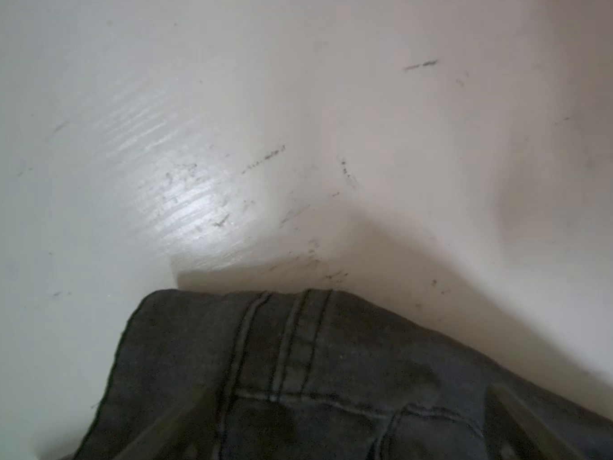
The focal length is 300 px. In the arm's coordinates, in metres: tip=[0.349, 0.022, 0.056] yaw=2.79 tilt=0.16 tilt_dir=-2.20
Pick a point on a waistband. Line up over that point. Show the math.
Waistband: at (293, 336)
Where the gripper would land: (342, 313)
Gap right in the picture ≈ -0.020 m
Gap up in the picture ≈ 0.003 m
Picture right, in the arm's axes = (cos(yaw), sin(yaw)) = (cos(2.79), sin(2.79)) = (-0.939, 0.344)
Picture up, in the arm's axes = (-sin(yaw), cos(yaw)) = (-0.344, -0.939)
Move = gap right × picture right + gap up × picture up = -0.020 × (-0.939, 0.344) + 0.003 × (-0.344, -0.939) = (0.018, -0.010) m
New position = tip + move = (0.349, 0.022) + (0.018, -0.010) = (0.367, 0.012) m
Distance to move = √(0.018² + (-0.010)²) = 0.021 m
Lined up before moving (within 0.02 m)? 0.021 ≥ 0.02, so no
